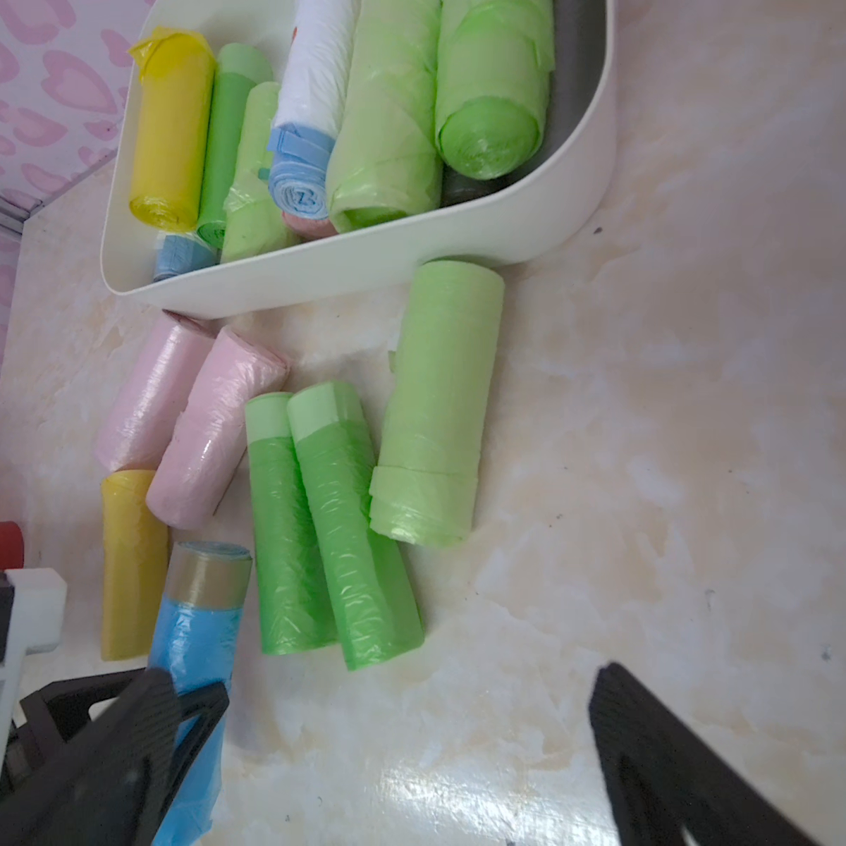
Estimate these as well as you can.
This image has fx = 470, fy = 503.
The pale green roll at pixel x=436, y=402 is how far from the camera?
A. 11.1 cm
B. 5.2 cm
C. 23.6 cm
C. 23.6 cm
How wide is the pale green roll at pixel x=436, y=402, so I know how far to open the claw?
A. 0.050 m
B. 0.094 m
A. 0.050 m
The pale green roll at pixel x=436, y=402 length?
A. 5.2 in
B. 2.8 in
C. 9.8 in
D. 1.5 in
A. 5.2 in
